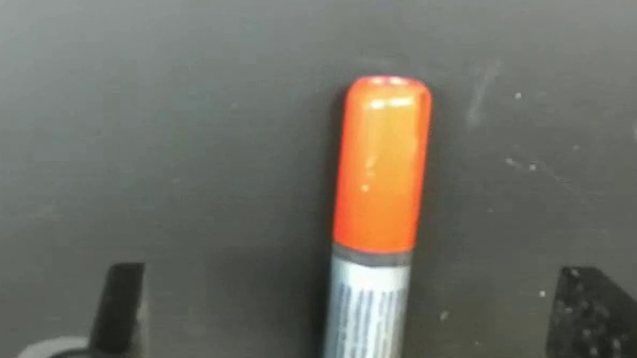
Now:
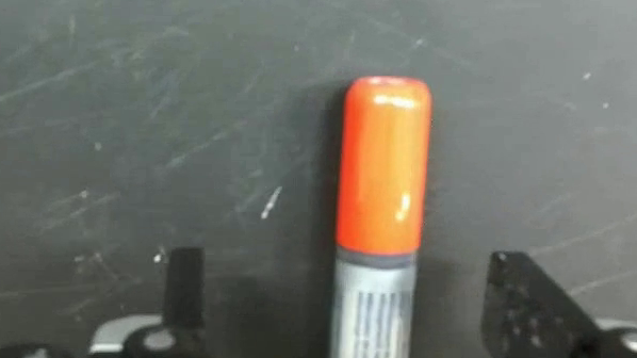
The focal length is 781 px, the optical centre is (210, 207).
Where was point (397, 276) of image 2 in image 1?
moved
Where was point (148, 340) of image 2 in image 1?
on the gripper
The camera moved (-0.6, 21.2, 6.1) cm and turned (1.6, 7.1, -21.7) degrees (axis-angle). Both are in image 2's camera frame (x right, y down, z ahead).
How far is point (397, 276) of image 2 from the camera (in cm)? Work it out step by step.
Match in image 1: it moved, so can't triangulate
Estimated depth ~ 16.9 cm
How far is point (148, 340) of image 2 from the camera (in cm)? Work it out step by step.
Match in image 1: it moves with the camera, so can't triangulate
Estimated depth ~ 12.3 cm
